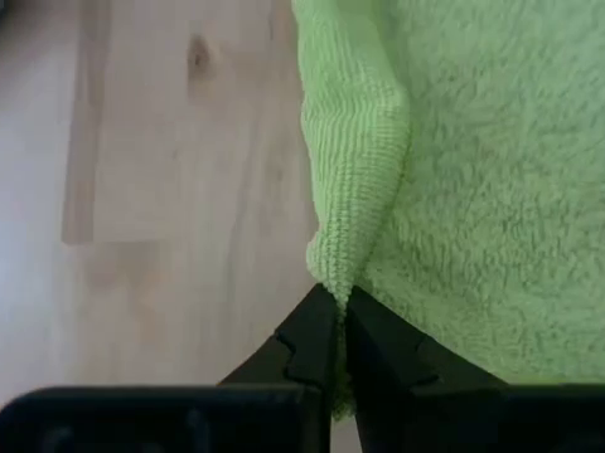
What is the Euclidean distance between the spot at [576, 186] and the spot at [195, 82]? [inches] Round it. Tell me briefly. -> Approximately 5 inches.
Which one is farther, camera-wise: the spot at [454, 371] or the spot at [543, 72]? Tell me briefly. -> The spot at [543, 72] is further away.
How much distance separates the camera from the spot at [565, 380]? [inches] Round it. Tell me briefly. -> That's 4 inches.
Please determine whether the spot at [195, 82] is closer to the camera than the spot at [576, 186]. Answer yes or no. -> No
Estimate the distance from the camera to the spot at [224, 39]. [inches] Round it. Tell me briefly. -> About 6 inches.
